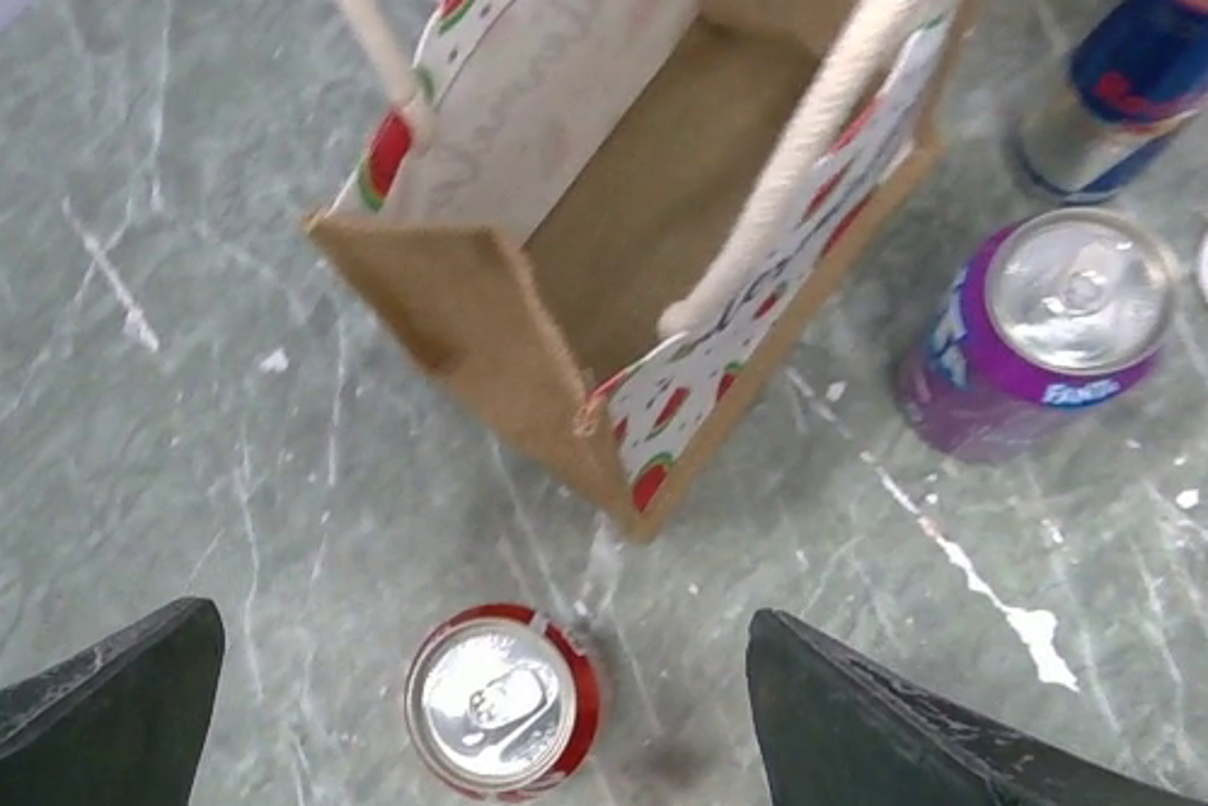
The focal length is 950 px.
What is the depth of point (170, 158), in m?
0.493
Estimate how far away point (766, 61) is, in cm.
43.4
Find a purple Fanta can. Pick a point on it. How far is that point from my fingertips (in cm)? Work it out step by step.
Where the fingertips would meet: pixel (497, 620), depth: about 14.9 cm
Purple Fanta can: pixel (1054, 323), depth: about 29.0 cm
Forward = object depth - fingertip depth = 29.0 - 14.9 = 14.1 cm
Right of the fingertips: about 17.3 cm
Down from the fingertips: about -7.3 cm
Distance = sqrt(forward^2 + right^2 + down^2) = sqrt(14.1^2 + 17.3^2 + (-7.3)^2) = 23.5 cm
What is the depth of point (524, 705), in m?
0.298
